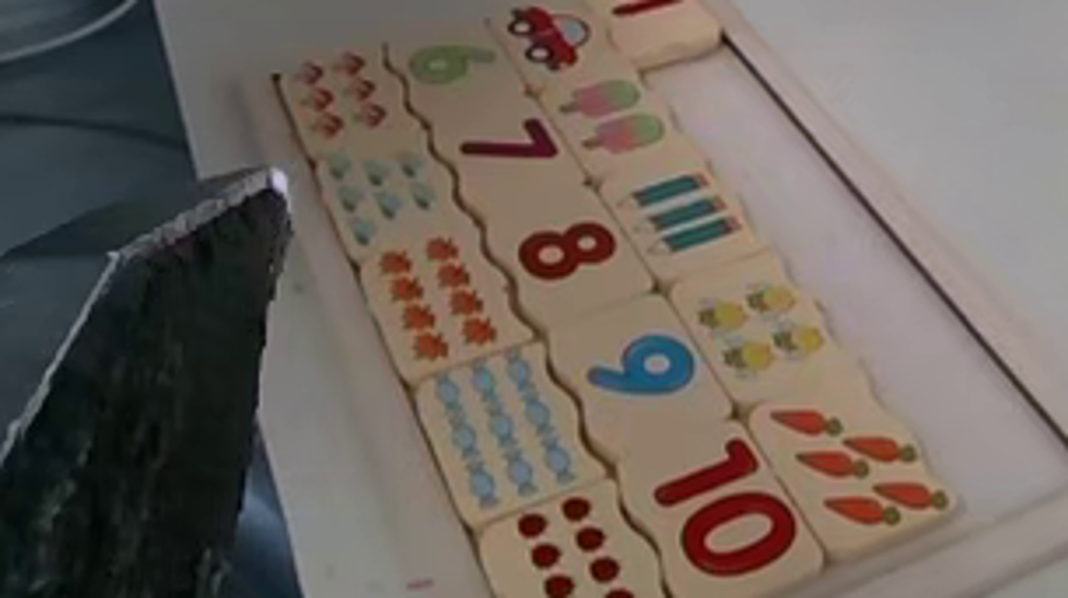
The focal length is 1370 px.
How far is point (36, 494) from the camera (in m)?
0.064
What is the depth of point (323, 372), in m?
0.277
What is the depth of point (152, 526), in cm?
7.6
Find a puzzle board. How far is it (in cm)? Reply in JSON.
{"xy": [712, 393], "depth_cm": 26.9}
